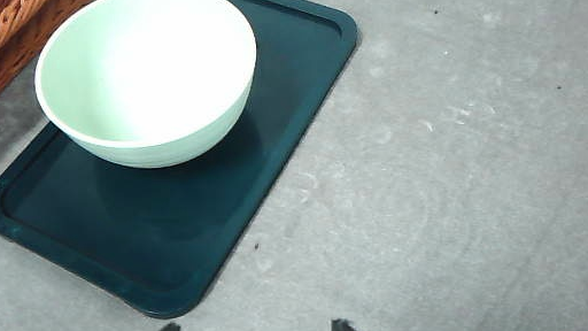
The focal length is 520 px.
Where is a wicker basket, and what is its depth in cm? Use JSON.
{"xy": [17, 20], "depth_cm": 34.3}
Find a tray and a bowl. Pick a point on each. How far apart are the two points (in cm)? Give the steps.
Tray: pixel (149, 236), depth ~ 32.0 cm
Bowl: pixel (142, 77), depth ~ 36.3 cm
Offset across the image ~ 11.0 cm
Depth offset = 36.3 - 32.0 = 4.3 cm
Total distance = sqrt(offset across the image**2 + depth offset**2) = sqrt(11.0**2 + 4.3**2) = 11.8 cm
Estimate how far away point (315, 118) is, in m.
0.361
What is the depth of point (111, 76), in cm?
35.6
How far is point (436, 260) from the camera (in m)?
0.306
